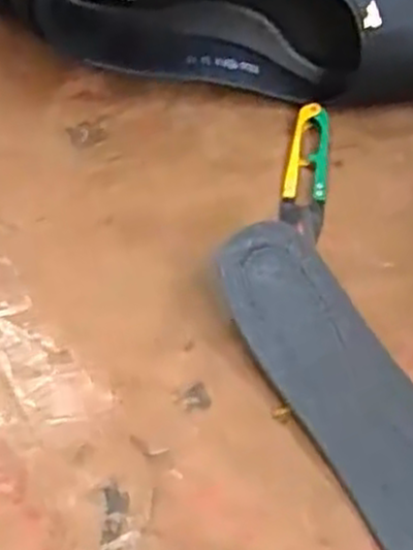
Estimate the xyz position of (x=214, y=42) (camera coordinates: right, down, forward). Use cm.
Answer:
(0.5, -13.8, 47.8)

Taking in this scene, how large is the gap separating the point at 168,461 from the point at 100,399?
0.04 metres

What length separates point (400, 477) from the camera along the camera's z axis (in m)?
0.36

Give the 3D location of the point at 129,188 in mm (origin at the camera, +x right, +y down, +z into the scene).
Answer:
(-42, -48, 450)

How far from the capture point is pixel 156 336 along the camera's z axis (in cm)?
39.8

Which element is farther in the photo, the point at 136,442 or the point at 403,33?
the point at 403,33

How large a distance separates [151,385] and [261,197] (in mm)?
125

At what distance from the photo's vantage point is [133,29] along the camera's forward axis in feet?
1.58

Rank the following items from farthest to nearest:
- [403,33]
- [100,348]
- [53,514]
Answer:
1. [403,33]
2. [100,348]
3. [53,514]

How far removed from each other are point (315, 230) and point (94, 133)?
141 mm

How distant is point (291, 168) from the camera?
0.46 meters

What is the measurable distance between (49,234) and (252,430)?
150 millimetres

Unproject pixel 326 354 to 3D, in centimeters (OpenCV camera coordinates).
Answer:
(5.5, 3.6, 38.0)

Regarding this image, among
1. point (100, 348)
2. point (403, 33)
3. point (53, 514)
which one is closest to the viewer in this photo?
point (53, 514)

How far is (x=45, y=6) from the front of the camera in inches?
17.39

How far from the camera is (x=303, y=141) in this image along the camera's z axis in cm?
46.7

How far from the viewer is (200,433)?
369mm

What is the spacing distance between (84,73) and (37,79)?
0.03m

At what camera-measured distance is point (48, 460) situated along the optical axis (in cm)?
35.9

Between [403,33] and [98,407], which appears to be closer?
[98,407]

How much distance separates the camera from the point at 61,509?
34.7 cm
